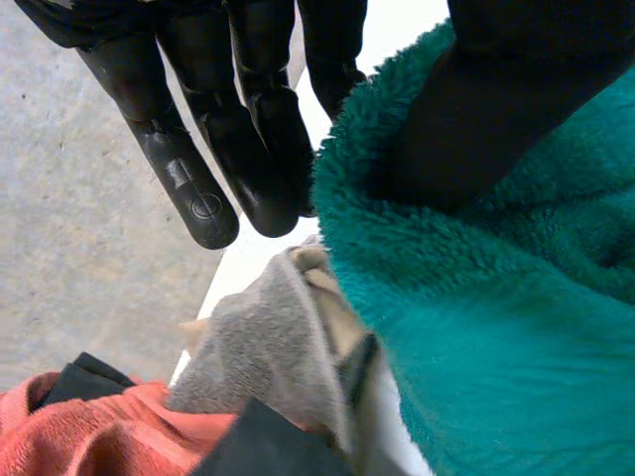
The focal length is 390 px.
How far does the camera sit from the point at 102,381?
289mm

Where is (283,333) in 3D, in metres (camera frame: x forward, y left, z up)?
(0.205, 0.018, -0.049)

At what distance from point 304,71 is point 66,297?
0.495m

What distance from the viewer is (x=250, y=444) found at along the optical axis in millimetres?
149

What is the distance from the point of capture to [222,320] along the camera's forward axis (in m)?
0.218

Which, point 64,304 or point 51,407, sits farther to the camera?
point 64,304

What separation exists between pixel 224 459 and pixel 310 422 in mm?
61

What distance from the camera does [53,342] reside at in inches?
20.83

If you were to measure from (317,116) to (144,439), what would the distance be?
42.6cm

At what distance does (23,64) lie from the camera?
481mm

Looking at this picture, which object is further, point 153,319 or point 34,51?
point 153,319

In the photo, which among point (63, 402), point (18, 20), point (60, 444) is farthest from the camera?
point (18, 20)

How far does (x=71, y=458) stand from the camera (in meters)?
0.212

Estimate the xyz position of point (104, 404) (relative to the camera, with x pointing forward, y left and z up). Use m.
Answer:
(0.255, 0.141, -0.108)

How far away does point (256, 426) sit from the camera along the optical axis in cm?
15.4

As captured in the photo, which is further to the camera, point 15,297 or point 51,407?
point 15,297

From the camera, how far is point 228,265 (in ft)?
1.924

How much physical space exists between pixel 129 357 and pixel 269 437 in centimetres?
51.2

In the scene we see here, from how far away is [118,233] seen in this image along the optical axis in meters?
0.552

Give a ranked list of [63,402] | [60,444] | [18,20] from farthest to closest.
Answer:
[18,20] > [63,402] > [60,444]

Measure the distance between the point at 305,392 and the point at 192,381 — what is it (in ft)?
0.255

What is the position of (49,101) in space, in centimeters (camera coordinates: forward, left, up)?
(49.7, 34.7, 18.0)

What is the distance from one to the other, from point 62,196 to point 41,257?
0.085 meters
